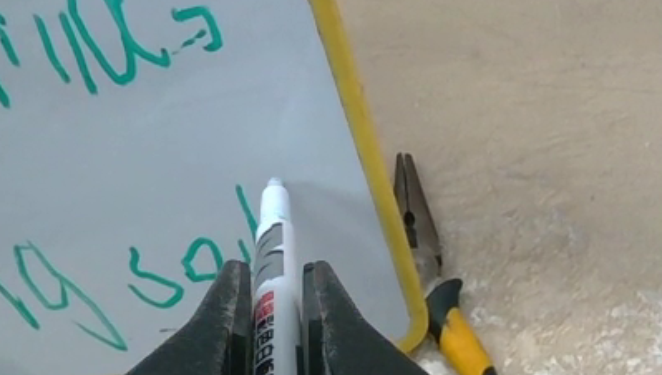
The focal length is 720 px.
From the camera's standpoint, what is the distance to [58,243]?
24.1cm

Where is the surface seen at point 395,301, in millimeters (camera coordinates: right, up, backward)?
(21, -39, -245)

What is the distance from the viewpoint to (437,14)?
1.247 ft

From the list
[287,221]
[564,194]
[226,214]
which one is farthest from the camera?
[564,194]

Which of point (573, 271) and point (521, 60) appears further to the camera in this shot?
point (521, 60)

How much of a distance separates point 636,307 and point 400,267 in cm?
10.2

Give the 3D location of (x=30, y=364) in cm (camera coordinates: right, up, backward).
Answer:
(-12.2, -7.2, -28.4)

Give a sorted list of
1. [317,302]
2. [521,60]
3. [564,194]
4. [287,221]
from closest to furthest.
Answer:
[317,302]
[287,221]
[564,194]
[521,60]

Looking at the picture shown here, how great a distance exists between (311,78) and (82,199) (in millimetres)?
88

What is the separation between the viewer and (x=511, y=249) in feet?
0.986

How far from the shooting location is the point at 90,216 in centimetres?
23.3

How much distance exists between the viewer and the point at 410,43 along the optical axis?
374mm

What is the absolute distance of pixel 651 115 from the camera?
31.7 cm

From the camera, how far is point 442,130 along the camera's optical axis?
341 mm

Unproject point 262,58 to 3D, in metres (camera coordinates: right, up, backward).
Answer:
(-0.018, 0.034, -0.192)

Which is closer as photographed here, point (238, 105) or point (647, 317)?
point (238, 105)

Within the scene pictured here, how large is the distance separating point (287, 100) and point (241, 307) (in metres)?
0.085

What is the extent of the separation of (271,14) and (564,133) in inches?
7.20

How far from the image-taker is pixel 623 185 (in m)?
0.303

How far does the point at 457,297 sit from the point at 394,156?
0.081 m

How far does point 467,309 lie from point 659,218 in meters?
0.084

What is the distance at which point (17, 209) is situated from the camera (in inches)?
9.19

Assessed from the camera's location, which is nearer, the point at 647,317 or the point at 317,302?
the point at 317,302
